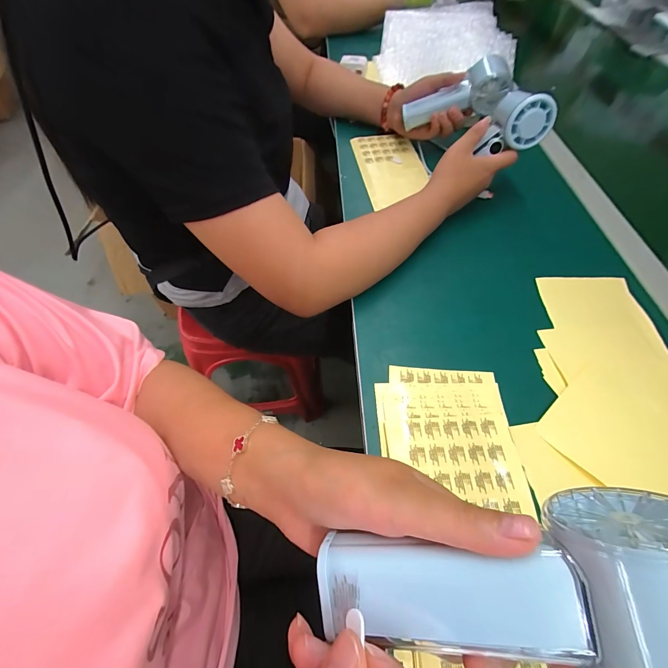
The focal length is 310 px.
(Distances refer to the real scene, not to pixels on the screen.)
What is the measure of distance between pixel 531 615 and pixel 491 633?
1.6 cm

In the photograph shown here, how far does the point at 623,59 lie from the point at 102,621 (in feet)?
4.65

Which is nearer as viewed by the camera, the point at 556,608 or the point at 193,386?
the point at 556,608

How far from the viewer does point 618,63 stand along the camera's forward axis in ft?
2.77

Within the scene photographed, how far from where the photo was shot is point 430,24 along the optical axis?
648mm

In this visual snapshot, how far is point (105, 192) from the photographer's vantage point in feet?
1.31

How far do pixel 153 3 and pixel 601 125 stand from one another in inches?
49.21

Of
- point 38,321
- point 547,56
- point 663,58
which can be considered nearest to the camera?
point 38,321

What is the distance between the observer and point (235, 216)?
28.2 centimetres

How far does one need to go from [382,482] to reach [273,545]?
0.32 meters

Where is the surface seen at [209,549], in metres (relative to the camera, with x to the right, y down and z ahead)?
(-0.121, 0.209, 0.304)

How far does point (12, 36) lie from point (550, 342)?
58.8 centimetres

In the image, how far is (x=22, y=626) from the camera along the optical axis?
0.433ft

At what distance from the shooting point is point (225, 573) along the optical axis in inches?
12.27

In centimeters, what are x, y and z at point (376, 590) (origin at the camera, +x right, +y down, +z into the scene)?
(1.8, 10.6, 13.1)

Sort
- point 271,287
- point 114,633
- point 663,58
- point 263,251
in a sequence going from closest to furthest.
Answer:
1. point 114,633
2. point 263,251
3. point 271,287
4. point 663,58

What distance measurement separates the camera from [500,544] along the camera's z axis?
0.12 m

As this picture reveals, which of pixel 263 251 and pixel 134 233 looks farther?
pixel 134 233

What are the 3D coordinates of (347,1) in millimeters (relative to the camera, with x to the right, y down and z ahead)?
(35, -862, 818)

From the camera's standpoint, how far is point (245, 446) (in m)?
0.19

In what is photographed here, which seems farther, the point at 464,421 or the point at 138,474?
the point at 464,421

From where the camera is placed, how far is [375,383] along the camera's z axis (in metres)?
0.32

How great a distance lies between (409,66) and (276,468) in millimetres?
753
